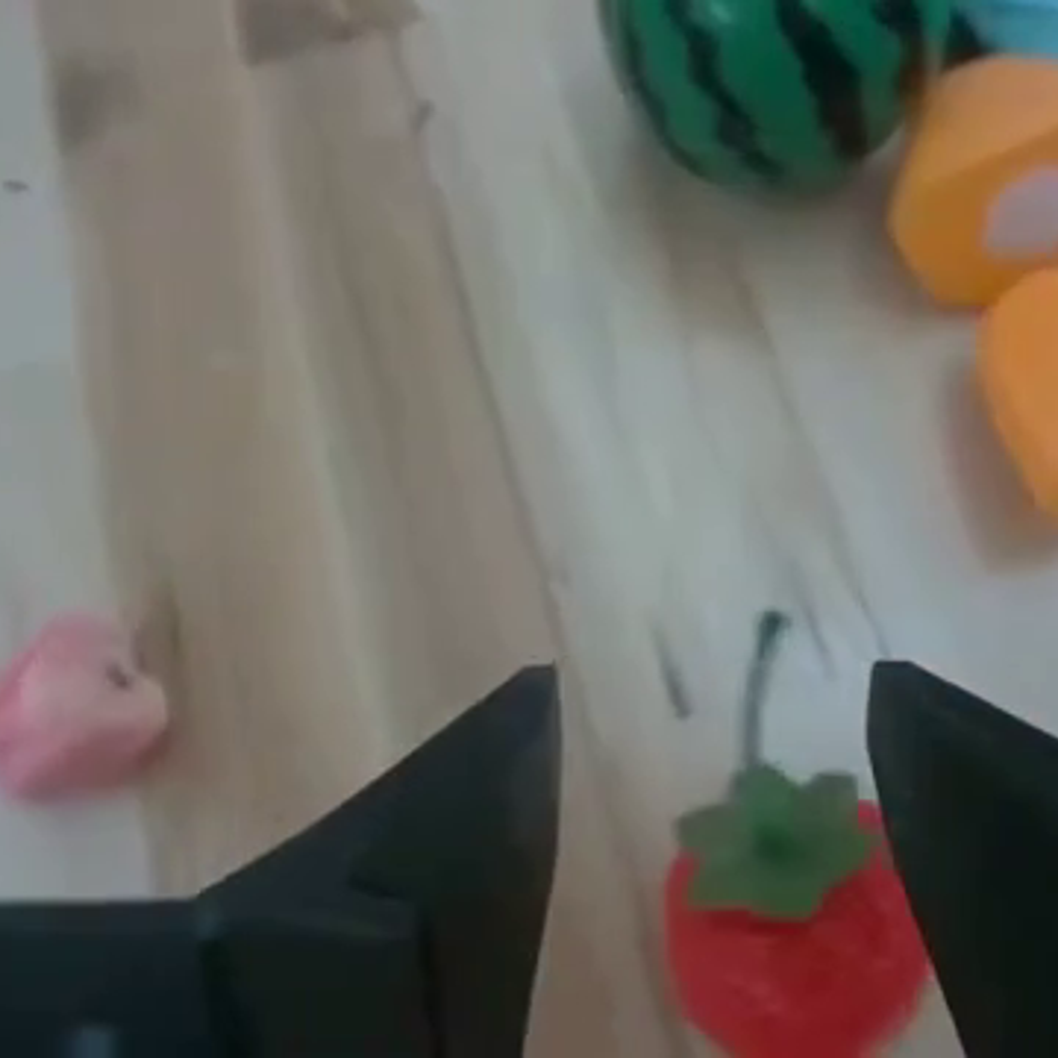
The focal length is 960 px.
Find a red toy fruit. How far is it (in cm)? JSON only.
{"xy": [794, 941], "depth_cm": 12.2}
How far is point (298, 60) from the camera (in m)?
0.210
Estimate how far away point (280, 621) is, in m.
0.171
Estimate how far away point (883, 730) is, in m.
0.102
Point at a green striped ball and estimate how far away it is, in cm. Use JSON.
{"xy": [771, 83], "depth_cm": 15.6}
